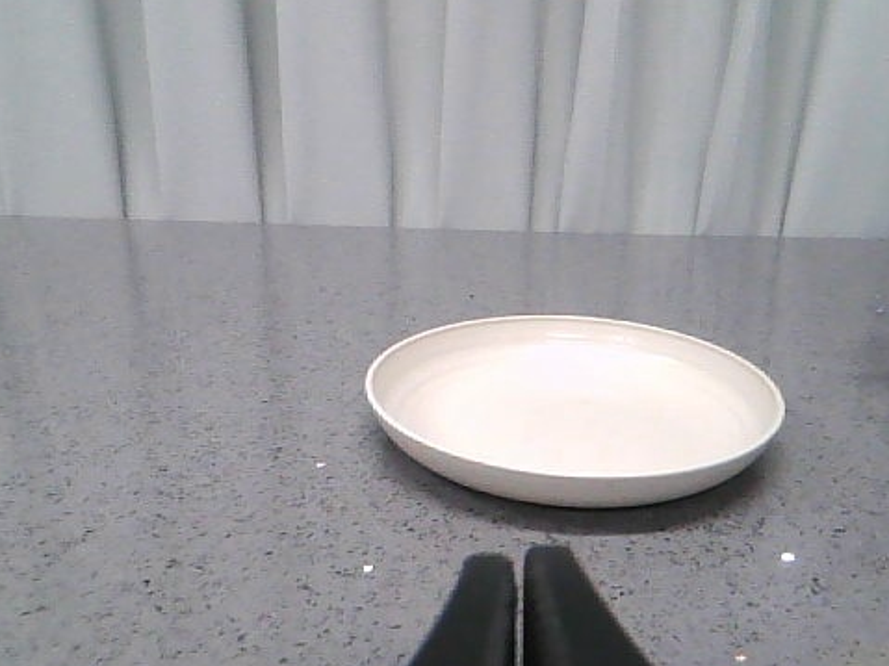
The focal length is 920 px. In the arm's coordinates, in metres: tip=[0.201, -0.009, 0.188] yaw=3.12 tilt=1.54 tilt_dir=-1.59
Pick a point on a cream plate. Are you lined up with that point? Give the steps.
Cream plate: pixel (572, 410)
Where the gripper would land if lowered vertically: below the picture
Error right in the picture ≈ 0.040 m
Error up in the picture ≈ 0.323 m
Picture right, in the arm's axes = (cos(yaw), sin(yaw)) = (cos(3.12), sin(3.12)) = (-1.000, 0.022)
Picture up, in the arm's axes = (-sin(yaw), cos(yaw)) = (-0.022, -1.000)
Move = error right · picture right + error up · picture up = 0.040 · (-1.000, 0.022) + 0.323 · (-0.022, -1.000) = (-0.047, -0.322) m
Goal = tip + move = (0.201, -0.009) + (-0.047, -0.322) = (0.154, -0.331) m
Distance to move = √((-0.047)² + (-0.322)²) = 0.325 m
Lined up (within 0.02 m)? 0.325 ≥ 0.02, so no
